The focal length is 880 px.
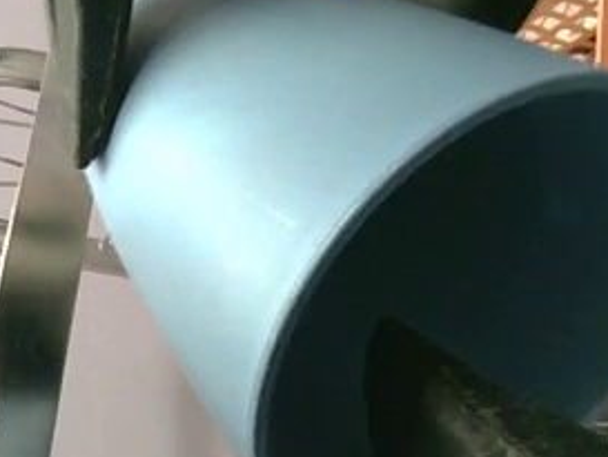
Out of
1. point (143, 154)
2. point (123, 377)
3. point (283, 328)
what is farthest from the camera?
point (123, 377)

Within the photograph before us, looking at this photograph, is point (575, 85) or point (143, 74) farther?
point (143, 74)

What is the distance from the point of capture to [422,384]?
11.6 centimetres

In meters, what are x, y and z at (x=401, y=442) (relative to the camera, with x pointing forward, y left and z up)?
(0.126, -0.014, -0.030)

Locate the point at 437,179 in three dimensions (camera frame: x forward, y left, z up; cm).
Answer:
(16.7, -2.4, 0.9)

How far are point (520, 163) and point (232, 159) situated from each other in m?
0.058

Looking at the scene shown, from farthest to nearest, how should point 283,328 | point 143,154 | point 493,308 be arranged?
point 493,308 → point 143,154 → point 283,328

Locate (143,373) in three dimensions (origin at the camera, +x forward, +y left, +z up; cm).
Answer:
(67.9, 12.6, -11.4)

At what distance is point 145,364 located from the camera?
26.84 inches

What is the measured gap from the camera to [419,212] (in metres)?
0.169

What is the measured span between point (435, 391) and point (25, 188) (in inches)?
10.19

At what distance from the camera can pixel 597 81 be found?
0.112m

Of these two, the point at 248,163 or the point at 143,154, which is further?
the point at 143,154

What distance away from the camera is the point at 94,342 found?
0.674m

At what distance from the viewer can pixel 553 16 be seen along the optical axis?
1.886 ft

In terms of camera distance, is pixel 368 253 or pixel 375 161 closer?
pixel 375 161

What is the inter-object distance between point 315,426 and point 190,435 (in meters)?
0.552

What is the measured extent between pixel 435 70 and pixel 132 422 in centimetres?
59.6

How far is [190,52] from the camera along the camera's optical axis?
0.460 ft

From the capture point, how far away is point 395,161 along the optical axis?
101mm

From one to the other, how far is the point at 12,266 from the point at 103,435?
1.208 ft

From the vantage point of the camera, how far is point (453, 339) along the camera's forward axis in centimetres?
15.9

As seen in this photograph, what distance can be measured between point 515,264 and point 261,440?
0.066 meters
